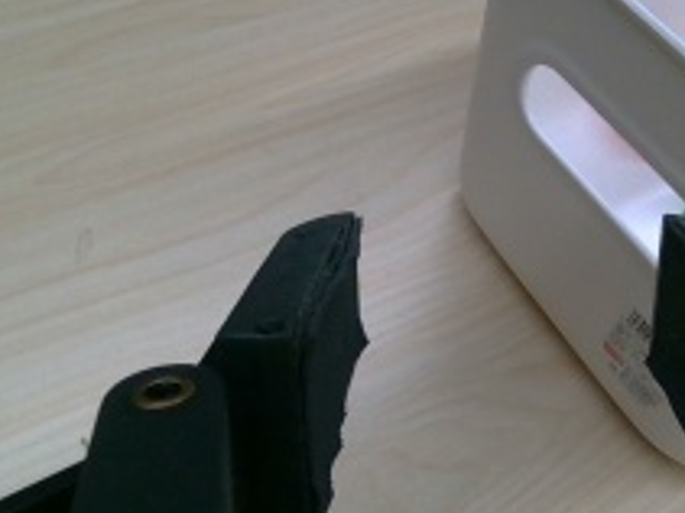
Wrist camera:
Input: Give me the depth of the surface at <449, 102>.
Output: Looks like 33.8 centimetres.
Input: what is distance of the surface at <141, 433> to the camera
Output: Around 6.8 centimetres.
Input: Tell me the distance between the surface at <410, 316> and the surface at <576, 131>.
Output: Somewhere around 12.5 centimetres.
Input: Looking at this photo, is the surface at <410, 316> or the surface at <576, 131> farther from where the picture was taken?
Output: That would be the surface at <576, 131>.
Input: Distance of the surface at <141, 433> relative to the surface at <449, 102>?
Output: roughly 29.4 centimetres
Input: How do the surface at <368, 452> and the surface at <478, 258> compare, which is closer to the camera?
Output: It's the surface at <368, 452>.
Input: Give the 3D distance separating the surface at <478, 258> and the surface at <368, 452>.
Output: roughly 9.3 centimetres
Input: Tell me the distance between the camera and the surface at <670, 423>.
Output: 21.9 centimetres, roughly.
